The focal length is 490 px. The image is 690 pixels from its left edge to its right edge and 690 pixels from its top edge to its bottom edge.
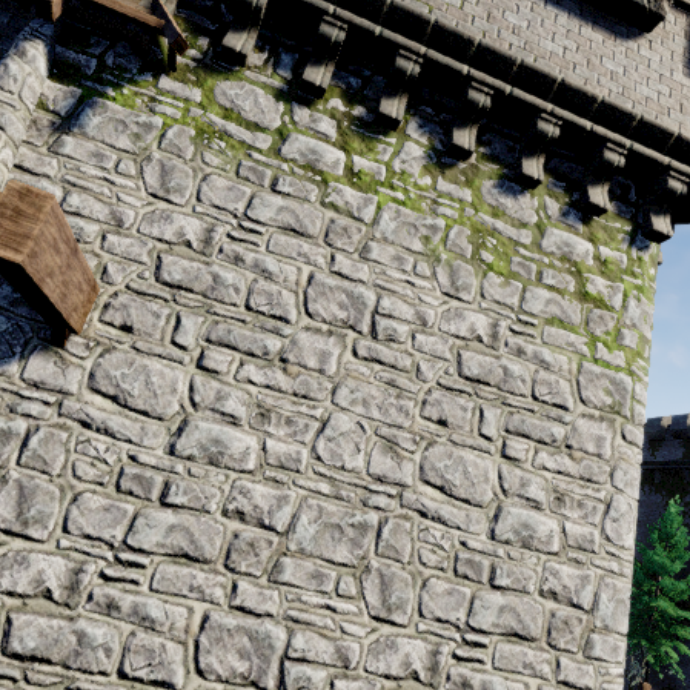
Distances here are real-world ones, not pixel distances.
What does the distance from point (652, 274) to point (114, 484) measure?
7.32 m

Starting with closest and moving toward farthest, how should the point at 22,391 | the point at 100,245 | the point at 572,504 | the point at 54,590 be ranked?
the point at 54,590
the point at 22,391
the point at 100,245
the point at 572,504

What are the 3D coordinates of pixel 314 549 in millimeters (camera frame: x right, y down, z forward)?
(-320, 2018, 4808)

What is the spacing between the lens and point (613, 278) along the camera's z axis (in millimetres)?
6839

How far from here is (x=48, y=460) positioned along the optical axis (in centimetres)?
425

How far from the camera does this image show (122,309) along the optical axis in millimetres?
4777

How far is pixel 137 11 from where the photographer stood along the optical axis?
5047 millimetres

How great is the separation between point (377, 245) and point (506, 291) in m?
1.72

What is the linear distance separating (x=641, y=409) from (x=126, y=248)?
6.50m

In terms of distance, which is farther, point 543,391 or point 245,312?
point 543,391

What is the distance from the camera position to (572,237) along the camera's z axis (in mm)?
6796

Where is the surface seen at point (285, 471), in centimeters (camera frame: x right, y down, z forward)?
(-62, 127, 490)

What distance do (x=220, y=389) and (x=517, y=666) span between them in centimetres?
415

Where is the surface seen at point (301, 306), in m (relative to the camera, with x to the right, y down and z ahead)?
(-0.49, -0.42, 5.38)

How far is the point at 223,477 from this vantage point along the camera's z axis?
4.70m

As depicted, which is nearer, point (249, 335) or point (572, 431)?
point (249, 335)

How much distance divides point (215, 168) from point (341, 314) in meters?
2.18

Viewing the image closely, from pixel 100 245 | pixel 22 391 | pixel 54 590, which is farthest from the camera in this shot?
pixel 100 245

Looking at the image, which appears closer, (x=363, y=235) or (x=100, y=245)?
(x=100, y=245)

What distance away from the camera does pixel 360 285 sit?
5.67 m

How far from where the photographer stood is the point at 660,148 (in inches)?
280

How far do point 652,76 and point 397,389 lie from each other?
584 centimetres

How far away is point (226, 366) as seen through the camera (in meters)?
4.97
